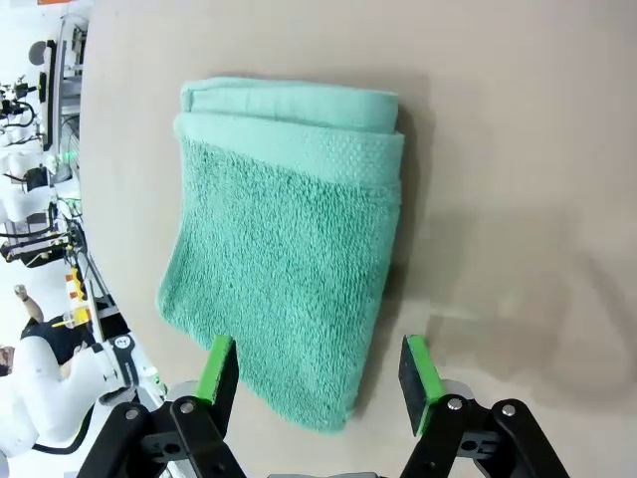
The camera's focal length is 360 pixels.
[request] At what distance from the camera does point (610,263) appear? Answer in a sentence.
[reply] The camera sees point (610,263) at a depth of 0.091 m.
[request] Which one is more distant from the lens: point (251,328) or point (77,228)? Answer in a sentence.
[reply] Depth comparison of point (251,328) and point (77,228): the farther is point (77,228).
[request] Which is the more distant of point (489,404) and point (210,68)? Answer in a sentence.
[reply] Looking at point (489,404) and point (210,68), the one further back is point (210,68).
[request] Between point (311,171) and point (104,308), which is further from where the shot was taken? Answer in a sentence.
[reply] Comparing point (104,308) with point (311,171), the object at greater depth is point (104,308).
